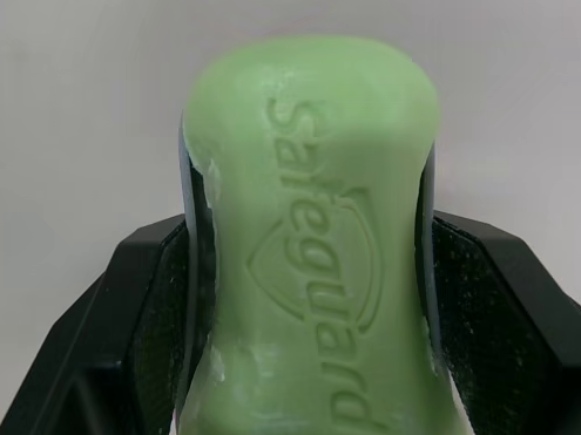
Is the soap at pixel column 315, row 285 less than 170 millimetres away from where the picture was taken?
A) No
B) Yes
B
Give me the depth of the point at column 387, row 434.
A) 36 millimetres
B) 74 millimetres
B
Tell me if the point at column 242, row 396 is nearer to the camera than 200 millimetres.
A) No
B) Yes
B
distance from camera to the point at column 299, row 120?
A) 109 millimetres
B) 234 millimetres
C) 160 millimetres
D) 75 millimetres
D
